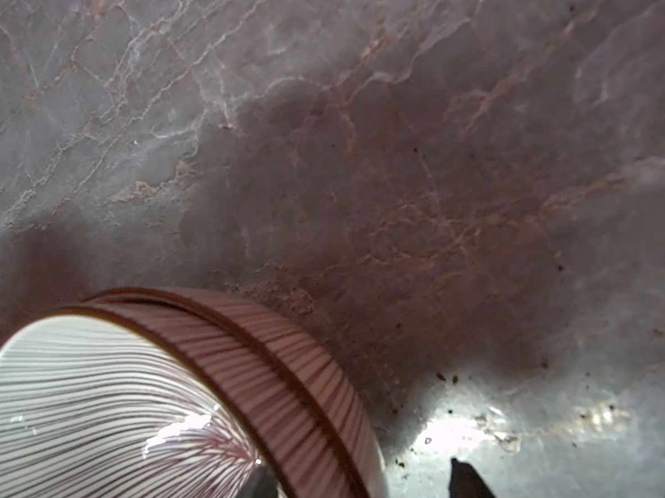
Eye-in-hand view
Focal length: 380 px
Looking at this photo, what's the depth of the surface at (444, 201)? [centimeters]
Approx. 11.7 cm
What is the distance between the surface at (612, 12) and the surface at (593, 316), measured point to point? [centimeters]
Approx. 7.5 cm
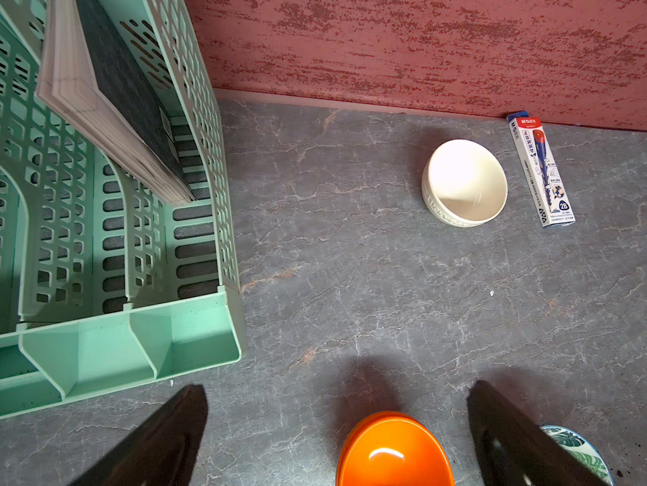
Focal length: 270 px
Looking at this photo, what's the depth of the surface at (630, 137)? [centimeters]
Approx. 48.6 cm
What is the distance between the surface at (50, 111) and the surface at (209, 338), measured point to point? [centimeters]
Approx. 28.7 cm
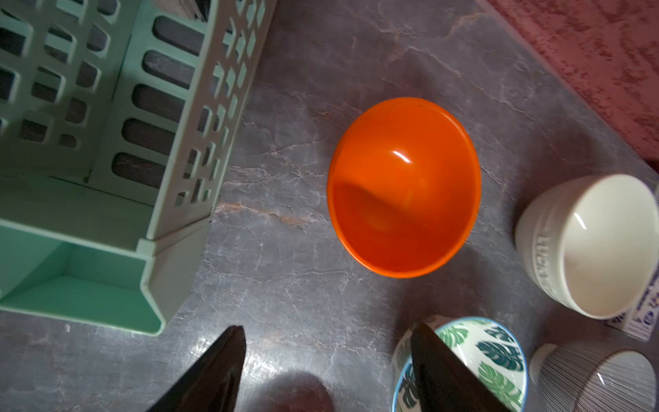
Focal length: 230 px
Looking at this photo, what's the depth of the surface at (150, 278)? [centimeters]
Approx. 9.9 cm
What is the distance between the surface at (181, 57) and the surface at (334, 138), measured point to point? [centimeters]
Approx. 12.5 cm
